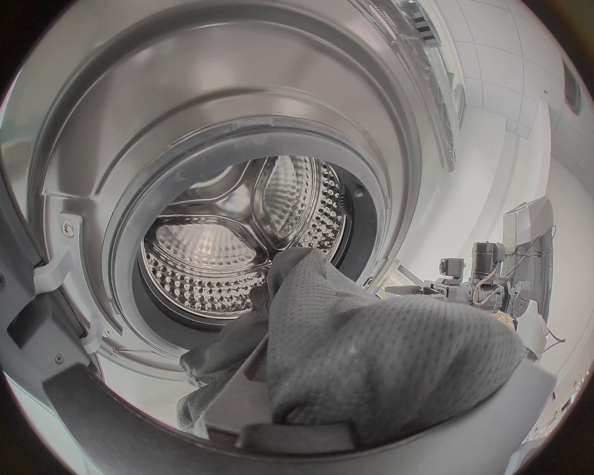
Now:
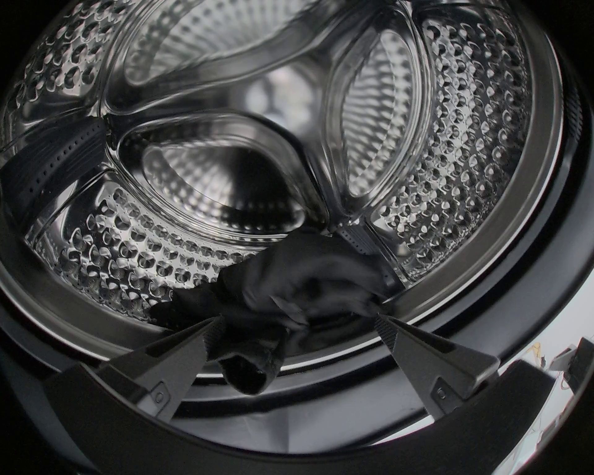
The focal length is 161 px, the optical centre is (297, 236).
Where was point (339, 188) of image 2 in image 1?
[269, 236]
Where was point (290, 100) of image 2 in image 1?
[236, 203]
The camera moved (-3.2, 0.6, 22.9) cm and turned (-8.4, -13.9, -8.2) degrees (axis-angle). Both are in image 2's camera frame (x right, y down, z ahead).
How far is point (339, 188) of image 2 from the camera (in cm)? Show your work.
Same point in image 1: (269, 236)
Lens distortion: small
With the camera's turn undone = (269, 236) rotated by (8.4, 13.9, 8.2) degrees = (310, 211)
Disparity in x = 310 - 339 = -29 px
Pixels from centre = 310 - 297 = 13 px
Depth = (focal length × move right - pixels from centre × move ahead) / disparity = (161 × (-3.2) - 13 × 22.9) / (-29) = (-515.2 - 297.7) / (-29) = -812.9 / (-29) = 28.0 cm
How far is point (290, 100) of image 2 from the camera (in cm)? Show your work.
Same point in image 1: (236, 203)
Lens distortion: too large to triangulate
Depth by eye ≈ 15.2 cm
